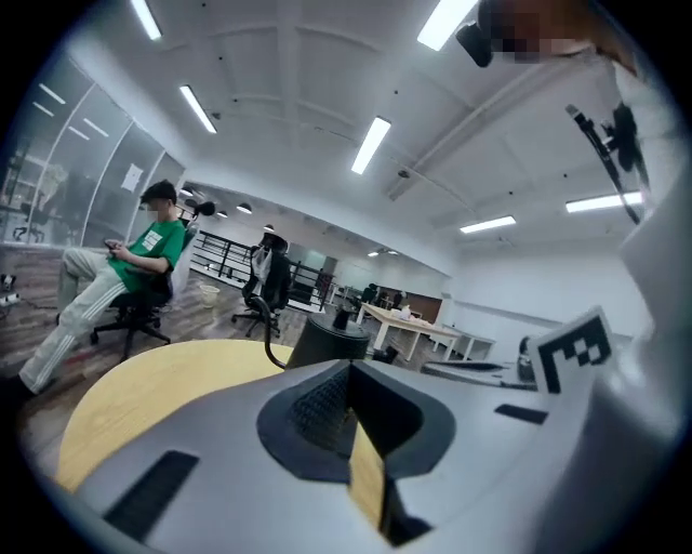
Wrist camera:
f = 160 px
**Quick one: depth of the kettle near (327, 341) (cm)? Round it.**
22 centimetres.

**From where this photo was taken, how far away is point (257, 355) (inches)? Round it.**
14 inches.

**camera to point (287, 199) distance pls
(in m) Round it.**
3.54 metres.

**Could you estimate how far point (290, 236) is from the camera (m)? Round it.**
5.37 metres.

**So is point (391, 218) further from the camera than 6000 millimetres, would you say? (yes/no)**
No.

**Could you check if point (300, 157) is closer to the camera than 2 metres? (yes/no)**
No.

